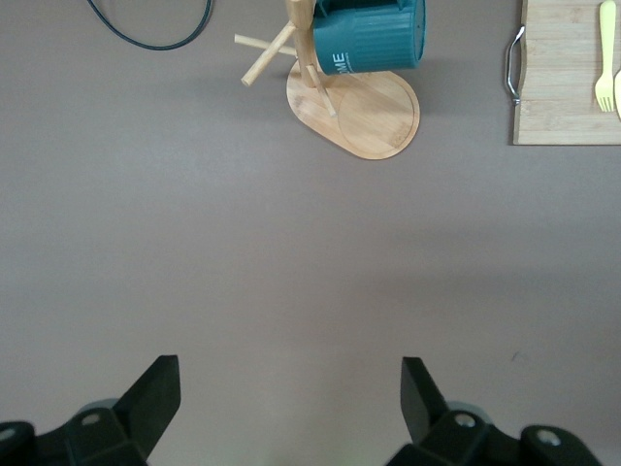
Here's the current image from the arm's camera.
The depth at pixel (316, 120) is 59.5 centimetres.
The camera is separated from pixel (60, 290) by 65.1 centimetres.
Of the two, pixel (70, 28) and pixel (314, 16), the farther is pixel (70, 28).
Looking through the camera, pixel (232, 89) is about 60.1 centimetres away.
Pixel (95, 70) sits 60.1 centimetres from the camera.
The z-distance from the camera to pixel (492, 319) is 63.9 centimetres.
